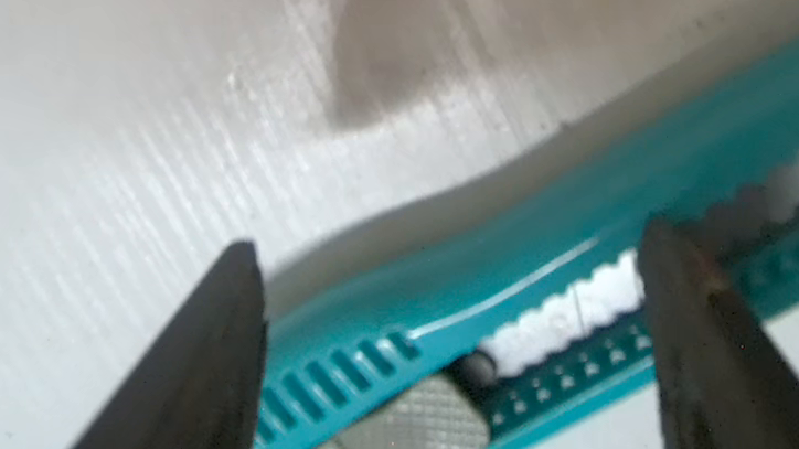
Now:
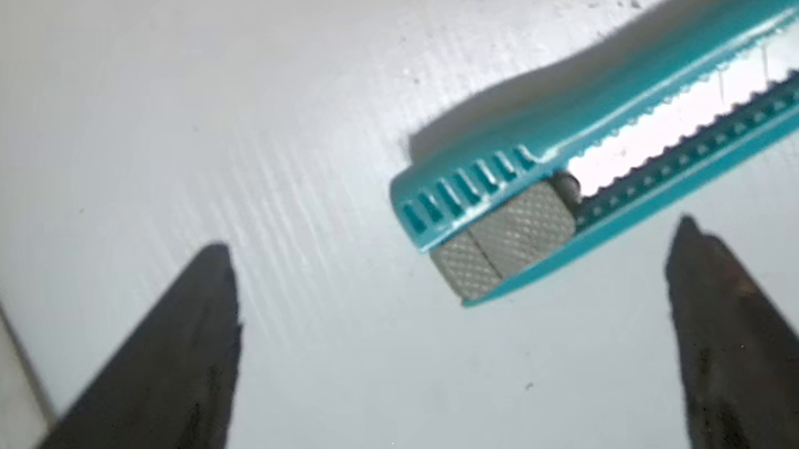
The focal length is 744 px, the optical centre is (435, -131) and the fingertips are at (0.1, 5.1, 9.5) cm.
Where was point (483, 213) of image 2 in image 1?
[355, 418]
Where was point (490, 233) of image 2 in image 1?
[368, 443]
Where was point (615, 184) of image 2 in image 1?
[546, 365]
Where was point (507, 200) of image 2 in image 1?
[386, 402]
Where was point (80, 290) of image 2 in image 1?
out of view
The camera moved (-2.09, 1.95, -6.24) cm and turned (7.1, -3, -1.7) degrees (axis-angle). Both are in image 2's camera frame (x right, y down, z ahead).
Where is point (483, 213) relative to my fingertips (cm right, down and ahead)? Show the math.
Same point in image 1: (355, 418)
Lens distortion: small
With the camera's turn undone = (355, 418) rotated by (-7.1, 3, 1.7) degrees = (368, 570)
Shift in y = 570 - 213 = 357 px
Pixels from centre = 570 - (-131) = 701 px
Depth = (focal length * move down - pixels from centre * move ahead) / shift = (744 * 1.95 - 701 * (-6.24)) / 357 = (1450.8 - (-4374.24)) / 357 = 5825.04 / 357 = 16.3 cm
Right of the camera: about 1.1 cm
Down from the camera: about 7.0 cm
Offset = (right, down, depth) - fingertips = (1.1, 7.0, 16.3) - (0.1, 5.1, 9.5) = (1.0, 1.9, 6.8) cm
Is that point where the fingertips would close? no
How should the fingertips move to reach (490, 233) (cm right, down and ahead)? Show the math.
Same point in image 1: (368, 443)
Lens distortion: small
With the camera's turn undone = (368, 443) rotated by (-7.1, 3, 1.7) degrees = (381, 601)
Shift in y = 601 - 233 = 368 px
Pixels from centre = 601 - (-131) = 732 px
Depth = (focal length * move down - pixels from centre * move ahead) / shift = (744 * 1.95 - 732 * (-6.24)) / 368 = (1450.8 - (-4567.68)) / 368 = 6018.48 / 368 = 16.4 cm
Right of the camera: about 1.2 cm
Down from the camera: about 7.5 cm
Offset = (right, down, depth) - fingertips = (1.2, 7.5, 16.4) - (0.1, 5.1, 9.5) = (1.1, 2.4, 6.9) cm
Is that point where the fingertips would close? no
